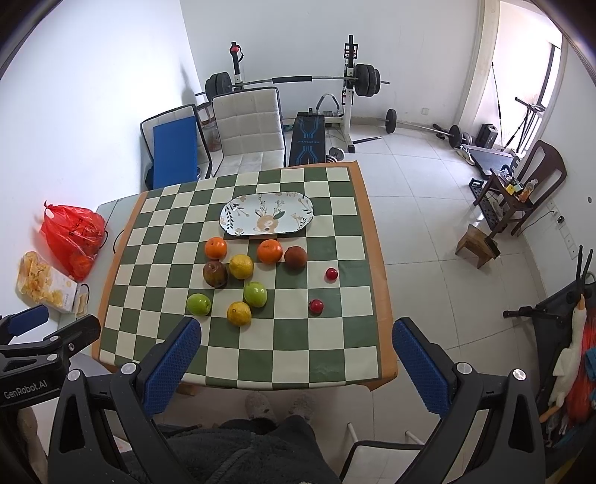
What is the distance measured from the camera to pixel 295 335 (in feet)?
1.637

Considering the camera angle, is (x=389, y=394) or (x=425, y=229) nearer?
(x=389, y=394)

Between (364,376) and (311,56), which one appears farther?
(311,56)

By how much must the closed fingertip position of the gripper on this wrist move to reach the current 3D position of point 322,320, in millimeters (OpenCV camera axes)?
(60, 121, 384)

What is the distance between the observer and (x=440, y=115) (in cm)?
202.0

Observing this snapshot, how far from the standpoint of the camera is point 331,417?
0.931m

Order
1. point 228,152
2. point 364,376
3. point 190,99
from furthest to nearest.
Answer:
point 190,99, point 228,152, point 364,376

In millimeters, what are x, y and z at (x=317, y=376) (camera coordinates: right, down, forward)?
(47, 270, 447)

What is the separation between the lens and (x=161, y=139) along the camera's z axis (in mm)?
1088

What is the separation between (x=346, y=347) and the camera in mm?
477

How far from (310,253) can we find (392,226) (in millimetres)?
1140

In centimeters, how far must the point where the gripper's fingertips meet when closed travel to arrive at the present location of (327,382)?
40.1

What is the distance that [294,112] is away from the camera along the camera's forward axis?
213.9cm

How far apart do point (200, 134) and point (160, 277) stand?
3.348 ft

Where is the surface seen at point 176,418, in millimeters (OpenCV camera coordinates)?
(-678, 940, 918)

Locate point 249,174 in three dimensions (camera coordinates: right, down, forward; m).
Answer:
(-0.171, -0.285, 0.789)

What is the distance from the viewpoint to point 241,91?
104.6 cm

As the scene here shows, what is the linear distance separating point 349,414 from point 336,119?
2507 mm

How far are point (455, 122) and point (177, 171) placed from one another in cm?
307.9

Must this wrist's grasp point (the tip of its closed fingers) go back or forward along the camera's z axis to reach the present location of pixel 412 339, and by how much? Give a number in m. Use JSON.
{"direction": "back", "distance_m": 0.039}

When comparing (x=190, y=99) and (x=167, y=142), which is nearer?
(x=167, y=142)

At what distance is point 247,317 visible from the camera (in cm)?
48.9

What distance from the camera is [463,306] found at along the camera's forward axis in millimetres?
1174

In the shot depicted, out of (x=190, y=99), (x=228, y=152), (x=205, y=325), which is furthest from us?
(x=190, y=99)

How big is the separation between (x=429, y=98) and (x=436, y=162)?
84.9 cm

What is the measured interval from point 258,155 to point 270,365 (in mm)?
1232

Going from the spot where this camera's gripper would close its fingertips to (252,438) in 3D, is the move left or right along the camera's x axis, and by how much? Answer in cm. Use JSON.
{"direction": "left", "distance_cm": 7.8}
